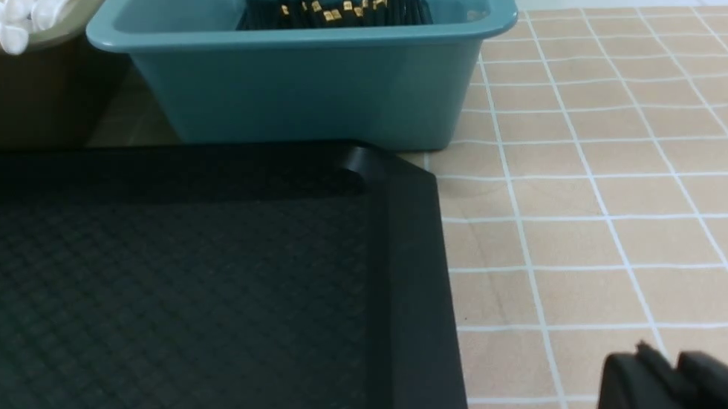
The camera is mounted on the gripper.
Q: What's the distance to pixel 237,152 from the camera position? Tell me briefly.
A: About 40.0 cm.
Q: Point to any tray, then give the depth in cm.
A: 143,303, 32.2 cm
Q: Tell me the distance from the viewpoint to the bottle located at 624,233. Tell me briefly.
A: I can't see the bottle here.
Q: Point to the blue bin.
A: 307,87
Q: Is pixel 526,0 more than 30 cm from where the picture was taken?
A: yes
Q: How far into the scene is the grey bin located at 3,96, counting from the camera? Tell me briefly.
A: The grey bin located at 3,96 sits about 38.4 cm away.
